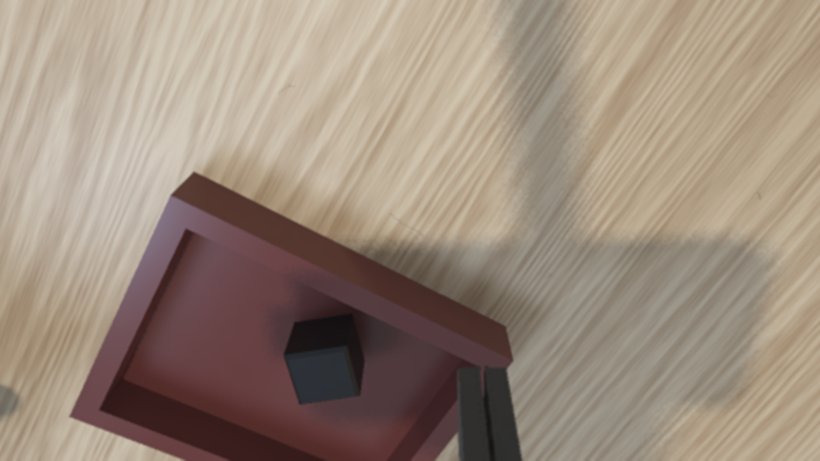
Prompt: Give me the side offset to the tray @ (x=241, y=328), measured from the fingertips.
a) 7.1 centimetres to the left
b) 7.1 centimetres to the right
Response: a

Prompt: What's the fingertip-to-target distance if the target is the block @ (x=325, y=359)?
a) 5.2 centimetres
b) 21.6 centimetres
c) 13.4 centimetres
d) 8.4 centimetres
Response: a

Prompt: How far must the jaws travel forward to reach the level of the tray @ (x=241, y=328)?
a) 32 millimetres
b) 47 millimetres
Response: b

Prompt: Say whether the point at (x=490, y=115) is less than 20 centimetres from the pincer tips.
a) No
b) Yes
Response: b

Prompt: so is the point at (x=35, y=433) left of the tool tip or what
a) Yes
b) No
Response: a

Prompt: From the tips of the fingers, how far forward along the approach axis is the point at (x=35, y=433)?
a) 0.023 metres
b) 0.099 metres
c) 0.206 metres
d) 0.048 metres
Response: d

